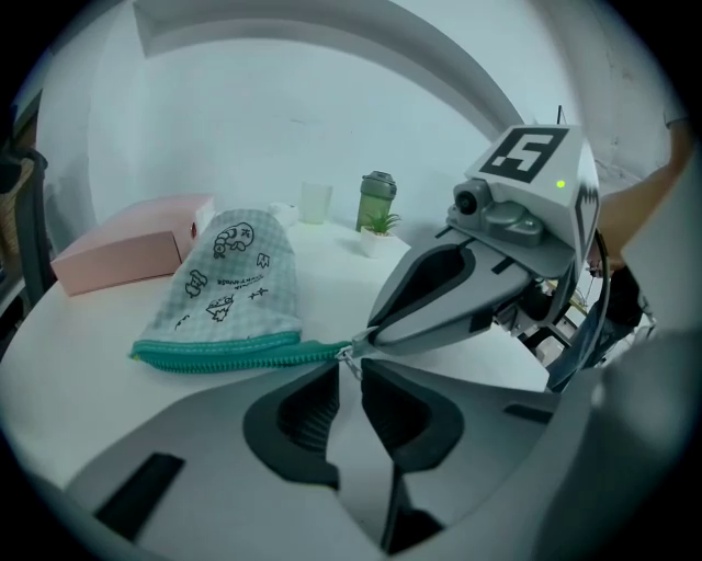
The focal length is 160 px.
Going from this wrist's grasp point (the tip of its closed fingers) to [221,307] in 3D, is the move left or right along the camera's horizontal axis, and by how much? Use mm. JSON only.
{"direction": "left", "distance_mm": 120}

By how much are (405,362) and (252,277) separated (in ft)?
0.581

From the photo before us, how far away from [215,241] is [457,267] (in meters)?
0.215

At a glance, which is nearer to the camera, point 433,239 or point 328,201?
point 433,239

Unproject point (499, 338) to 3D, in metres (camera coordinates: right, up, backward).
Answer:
(0.220, -0.089, -0.189)

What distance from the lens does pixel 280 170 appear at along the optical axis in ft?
1.485

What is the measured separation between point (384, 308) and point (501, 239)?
86 millimetres

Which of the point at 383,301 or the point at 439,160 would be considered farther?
the point at 439,160

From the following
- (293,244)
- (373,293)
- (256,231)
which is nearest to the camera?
(256,231)

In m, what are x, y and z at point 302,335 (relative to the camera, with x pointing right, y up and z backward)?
(-0.044, -0.052, -0.140)

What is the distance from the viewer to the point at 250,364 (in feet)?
0.328

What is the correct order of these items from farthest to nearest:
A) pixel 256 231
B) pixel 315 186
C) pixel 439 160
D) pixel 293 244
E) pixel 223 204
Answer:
pixel 439 160 → pixel 223 204 → pixel 315 186 → pixel 293 244 → pixel 256 231

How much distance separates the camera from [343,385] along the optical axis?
122 millimetres

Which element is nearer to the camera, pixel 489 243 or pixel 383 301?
pixel 489 243

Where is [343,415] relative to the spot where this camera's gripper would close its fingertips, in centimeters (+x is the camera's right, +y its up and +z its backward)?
(-1.3, -4.0, 1.7)

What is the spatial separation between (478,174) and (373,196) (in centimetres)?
30.4

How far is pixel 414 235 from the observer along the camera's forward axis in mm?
782

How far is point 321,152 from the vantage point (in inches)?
18.18

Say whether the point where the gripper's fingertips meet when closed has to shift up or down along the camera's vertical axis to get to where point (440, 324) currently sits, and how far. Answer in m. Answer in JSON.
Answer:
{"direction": "up", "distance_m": 0.029}

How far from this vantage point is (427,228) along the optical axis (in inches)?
30.94

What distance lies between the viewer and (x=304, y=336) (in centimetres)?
14.0

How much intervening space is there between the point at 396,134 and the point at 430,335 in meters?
0.707

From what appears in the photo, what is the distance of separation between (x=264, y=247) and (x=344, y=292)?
0.364 feet

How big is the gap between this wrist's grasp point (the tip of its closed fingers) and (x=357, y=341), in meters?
0.012

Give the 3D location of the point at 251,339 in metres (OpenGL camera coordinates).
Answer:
(-0.071, -0.043, -0.103)

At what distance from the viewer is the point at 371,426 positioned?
8.9 centimetres

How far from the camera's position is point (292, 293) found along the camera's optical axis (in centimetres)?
15.3
